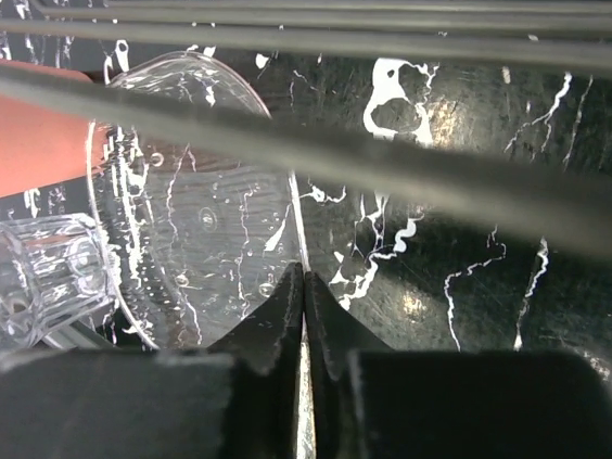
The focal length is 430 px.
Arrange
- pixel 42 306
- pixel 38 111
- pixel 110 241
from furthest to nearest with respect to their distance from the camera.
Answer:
pixel 110 241 > pixel 42 306 > pixel 38 111

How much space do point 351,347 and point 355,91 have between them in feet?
0.319

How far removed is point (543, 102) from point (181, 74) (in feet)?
0.475

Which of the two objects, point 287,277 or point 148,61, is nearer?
point 287,277

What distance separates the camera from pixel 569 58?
4.25 inches

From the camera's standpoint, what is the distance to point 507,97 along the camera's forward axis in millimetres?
119

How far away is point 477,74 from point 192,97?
0.123 metres

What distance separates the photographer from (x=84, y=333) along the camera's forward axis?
0.331 meters

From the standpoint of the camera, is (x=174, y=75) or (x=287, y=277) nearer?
(x=287, y=277)

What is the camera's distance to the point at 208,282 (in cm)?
21.9

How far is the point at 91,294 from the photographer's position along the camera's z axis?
10.71 inches

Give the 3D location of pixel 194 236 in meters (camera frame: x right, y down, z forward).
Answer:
(-0.056, 0.003, 0.216)

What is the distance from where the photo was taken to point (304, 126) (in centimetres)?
16.2

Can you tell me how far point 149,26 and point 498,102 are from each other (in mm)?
163

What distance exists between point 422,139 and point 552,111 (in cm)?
3.8

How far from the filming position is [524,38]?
113 mm

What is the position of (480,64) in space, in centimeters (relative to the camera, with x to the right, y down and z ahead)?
(5.0, -4.7, 12.0)

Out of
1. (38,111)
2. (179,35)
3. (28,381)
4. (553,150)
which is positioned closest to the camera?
(28,381)

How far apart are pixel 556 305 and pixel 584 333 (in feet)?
0.034

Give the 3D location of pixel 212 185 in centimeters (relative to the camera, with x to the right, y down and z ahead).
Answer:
(-4.4, -2.1, 19.9)

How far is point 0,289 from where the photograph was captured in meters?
0.228

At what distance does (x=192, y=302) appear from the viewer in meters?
0.231

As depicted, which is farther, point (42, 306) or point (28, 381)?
point (42, 306)
